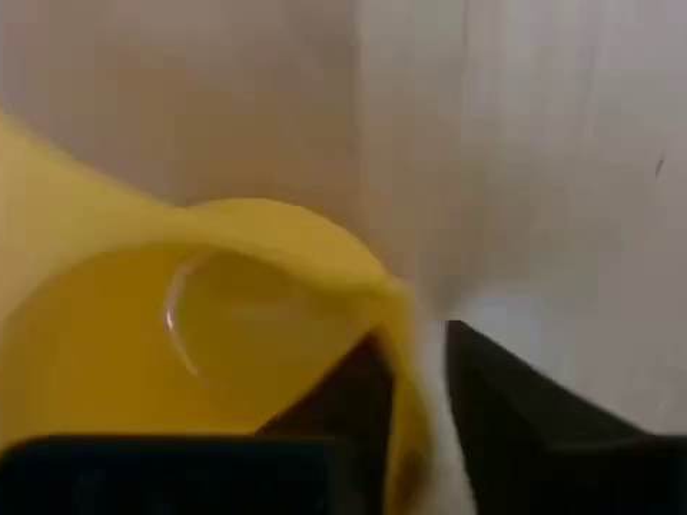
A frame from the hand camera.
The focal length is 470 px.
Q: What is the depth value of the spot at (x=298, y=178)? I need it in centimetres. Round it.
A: Approximately 11 cm.
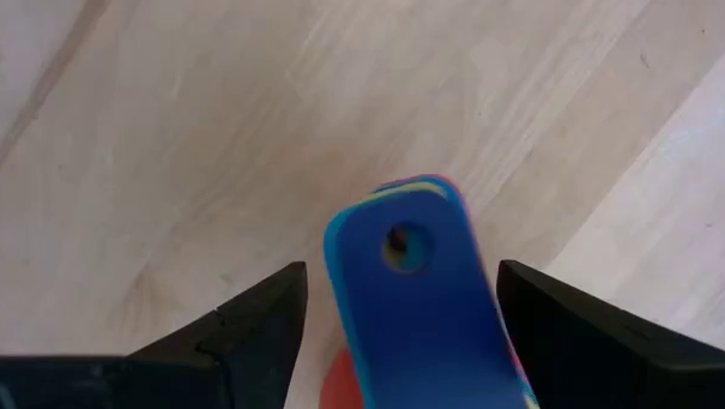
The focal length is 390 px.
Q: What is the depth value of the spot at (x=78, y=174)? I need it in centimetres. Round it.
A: Approximately 12 cm.
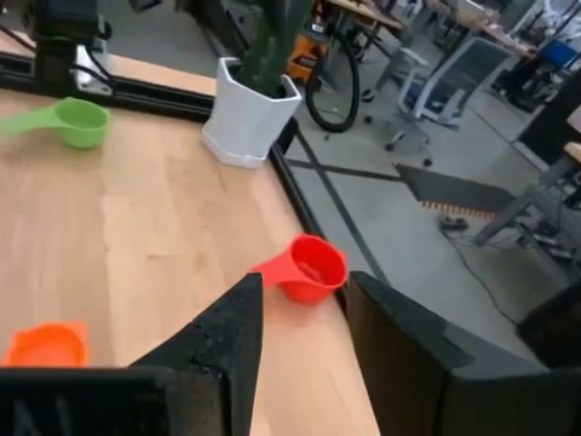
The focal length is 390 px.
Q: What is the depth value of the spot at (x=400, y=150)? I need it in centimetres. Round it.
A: Approximately 347 cm.
